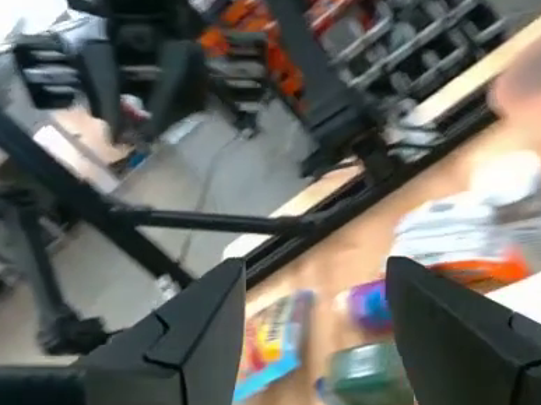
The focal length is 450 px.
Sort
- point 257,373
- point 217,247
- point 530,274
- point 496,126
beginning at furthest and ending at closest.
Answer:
point 217,247
point 496,126
point 257,373
point 530,274

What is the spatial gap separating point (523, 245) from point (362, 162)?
29.7cm

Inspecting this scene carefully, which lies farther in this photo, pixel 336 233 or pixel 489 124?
pixel 336 233

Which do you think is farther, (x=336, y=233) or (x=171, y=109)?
(x=336, y=233)

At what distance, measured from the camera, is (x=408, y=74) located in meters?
2.111

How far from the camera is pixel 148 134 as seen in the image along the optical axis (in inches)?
11.17

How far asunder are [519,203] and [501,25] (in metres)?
1.997

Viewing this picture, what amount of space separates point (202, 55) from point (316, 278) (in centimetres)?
37.9

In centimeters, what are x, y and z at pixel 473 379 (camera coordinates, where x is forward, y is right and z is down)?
(6.9, 3.1, 2.7)

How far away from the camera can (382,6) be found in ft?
6.555

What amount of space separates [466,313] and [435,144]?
0.570 m

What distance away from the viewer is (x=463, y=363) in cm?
7.2

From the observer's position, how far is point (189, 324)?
70 mm

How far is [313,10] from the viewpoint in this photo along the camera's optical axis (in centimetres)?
205.8

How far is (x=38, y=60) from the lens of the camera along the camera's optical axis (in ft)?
1.066

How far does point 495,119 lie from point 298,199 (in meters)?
0.347

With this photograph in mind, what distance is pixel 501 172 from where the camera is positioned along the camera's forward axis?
0.342 meters

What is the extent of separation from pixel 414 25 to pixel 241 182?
2.054 meters

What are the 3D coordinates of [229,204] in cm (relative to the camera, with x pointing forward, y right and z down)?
(357.0, -32.0, 1.6)

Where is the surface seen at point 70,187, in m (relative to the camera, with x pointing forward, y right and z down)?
(0.633, -0.281, -0.021)

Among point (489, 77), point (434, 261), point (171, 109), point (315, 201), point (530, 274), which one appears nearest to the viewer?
point (171, 109)

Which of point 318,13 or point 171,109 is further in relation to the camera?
point 318,13

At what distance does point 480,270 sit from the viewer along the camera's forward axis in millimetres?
404
